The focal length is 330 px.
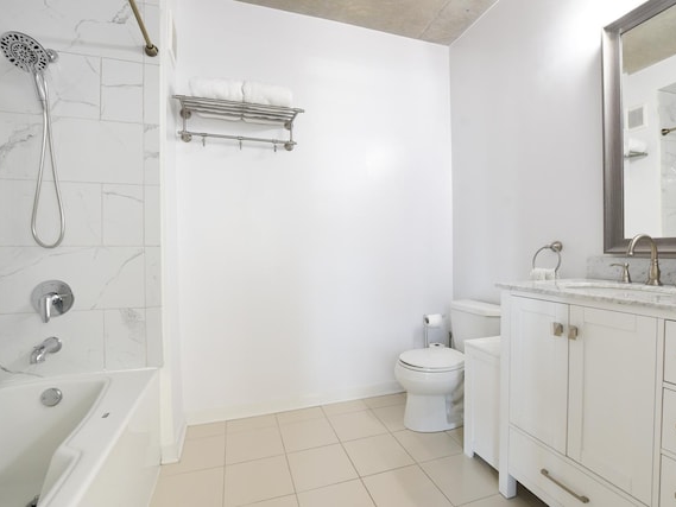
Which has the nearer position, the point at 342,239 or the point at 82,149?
the point at 82,149

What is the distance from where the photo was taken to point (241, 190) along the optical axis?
201 centimetres

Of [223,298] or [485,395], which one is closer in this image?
[485,395]

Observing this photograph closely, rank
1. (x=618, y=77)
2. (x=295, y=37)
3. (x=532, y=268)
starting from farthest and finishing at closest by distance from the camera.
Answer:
(x=295, y=37) > (x=532, y=268) > (x=618, y=77)

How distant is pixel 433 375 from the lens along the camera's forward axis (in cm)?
170

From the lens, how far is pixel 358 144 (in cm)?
221

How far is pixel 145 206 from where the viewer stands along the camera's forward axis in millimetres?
1552

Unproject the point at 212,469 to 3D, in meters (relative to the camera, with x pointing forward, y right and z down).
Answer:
(1.57, -0.59, 1.03)

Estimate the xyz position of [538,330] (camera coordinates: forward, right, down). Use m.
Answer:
(1.16, 0.73, 0.28)

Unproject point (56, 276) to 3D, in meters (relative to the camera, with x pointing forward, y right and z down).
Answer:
(1.47, -1.23, 0.10)

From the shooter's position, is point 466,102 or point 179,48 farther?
point 466,102

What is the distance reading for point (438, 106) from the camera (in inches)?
94.3

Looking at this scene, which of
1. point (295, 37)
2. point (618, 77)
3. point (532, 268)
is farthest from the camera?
point (295, 37)

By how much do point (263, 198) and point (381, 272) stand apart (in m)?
0.93

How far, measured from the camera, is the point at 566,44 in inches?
61.6

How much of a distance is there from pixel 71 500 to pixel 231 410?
4.43ft

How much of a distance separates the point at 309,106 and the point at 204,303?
1.39 metres

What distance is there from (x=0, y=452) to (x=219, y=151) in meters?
1.63

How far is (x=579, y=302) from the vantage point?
104cm

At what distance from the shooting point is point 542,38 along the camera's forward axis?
169cm

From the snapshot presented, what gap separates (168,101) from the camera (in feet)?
5.51

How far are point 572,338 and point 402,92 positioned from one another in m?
1.93

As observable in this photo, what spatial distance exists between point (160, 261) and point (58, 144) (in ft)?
2.13
